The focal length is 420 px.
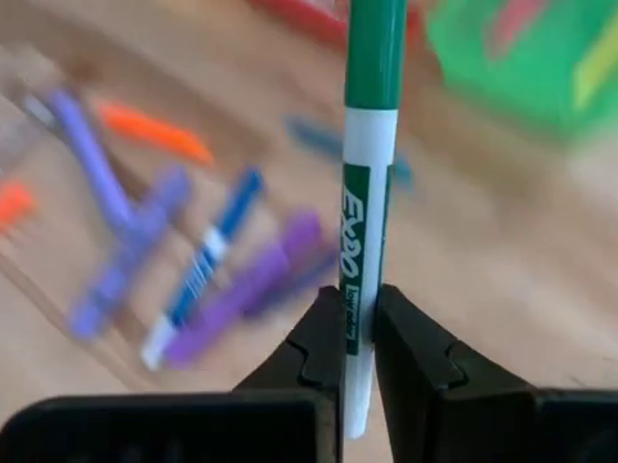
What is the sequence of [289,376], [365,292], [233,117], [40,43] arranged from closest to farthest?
[289,376], [365,292], [233,117], [40,43]

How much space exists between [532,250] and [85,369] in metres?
0.29

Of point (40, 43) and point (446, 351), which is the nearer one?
point (446, 351)

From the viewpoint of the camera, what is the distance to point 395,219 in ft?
0.83

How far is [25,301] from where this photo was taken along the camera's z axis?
11.72 inches

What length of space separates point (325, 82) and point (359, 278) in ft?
0.72

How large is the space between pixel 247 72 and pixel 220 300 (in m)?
0.16

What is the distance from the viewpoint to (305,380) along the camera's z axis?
60 mm

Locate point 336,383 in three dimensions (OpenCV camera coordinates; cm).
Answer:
(0.4, 2.2, 6.0)

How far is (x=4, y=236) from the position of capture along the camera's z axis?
1.029 feet

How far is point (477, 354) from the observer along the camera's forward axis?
0.07 metres

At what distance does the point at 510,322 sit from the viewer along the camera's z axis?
226mm

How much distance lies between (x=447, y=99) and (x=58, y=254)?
288mm

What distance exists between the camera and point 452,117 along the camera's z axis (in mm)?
257

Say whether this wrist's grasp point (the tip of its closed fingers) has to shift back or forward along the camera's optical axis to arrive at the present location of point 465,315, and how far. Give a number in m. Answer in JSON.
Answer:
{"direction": "forward", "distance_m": 0.123}

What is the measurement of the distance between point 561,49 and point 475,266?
147 millimetres

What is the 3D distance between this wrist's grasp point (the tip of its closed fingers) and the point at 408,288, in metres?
0.14

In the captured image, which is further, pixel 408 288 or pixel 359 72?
pixel 408 288

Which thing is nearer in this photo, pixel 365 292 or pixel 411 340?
pixel 411 340

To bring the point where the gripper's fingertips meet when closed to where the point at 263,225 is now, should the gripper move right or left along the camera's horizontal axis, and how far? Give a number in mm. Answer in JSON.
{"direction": "left", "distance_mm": 43}

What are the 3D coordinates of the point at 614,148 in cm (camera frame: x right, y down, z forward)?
(17.7, -4.8, 23.2)

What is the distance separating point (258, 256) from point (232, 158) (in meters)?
0.07

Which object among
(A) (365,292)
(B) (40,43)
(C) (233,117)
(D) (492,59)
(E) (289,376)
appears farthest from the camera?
(B) (40,43)

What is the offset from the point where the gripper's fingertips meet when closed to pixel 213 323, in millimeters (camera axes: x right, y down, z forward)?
(-71, 37, 140)

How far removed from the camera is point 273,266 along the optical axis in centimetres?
25.1

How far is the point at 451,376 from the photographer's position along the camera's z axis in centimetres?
6.0

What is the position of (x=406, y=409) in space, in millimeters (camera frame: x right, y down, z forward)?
(17, 31, 71)
